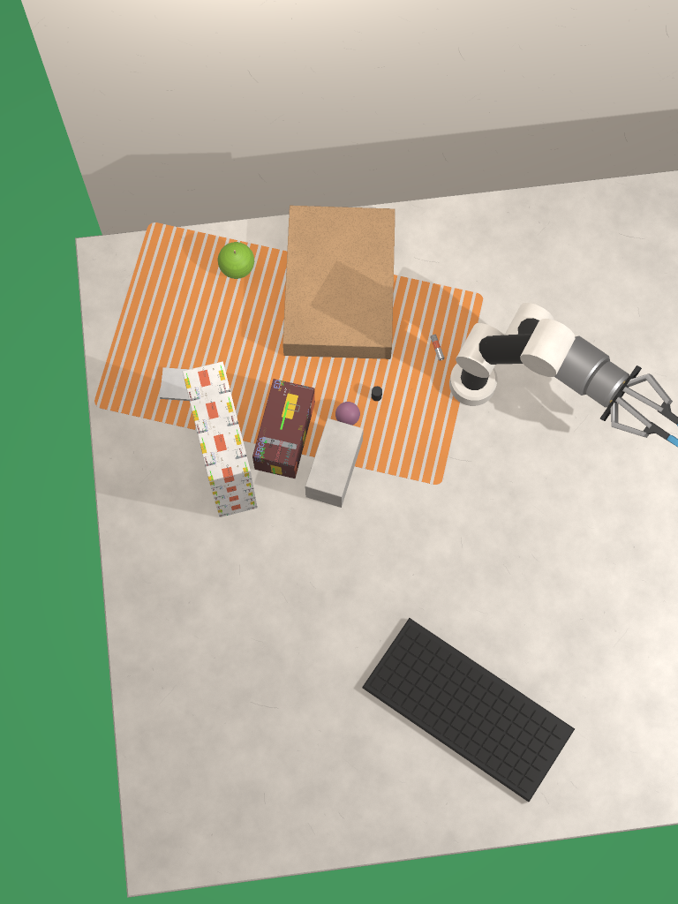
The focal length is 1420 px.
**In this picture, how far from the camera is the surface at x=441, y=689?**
2.17 m

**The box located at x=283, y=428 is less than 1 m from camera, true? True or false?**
false

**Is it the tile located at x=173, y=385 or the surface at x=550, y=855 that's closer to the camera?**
the tile located at x=173, y=385

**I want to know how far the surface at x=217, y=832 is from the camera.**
2.12 m

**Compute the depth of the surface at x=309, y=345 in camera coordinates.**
2.30 m

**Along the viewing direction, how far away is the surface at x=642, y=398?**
2.11 m

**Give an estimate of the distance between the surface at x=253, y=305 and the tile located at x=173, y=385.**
0.19 m

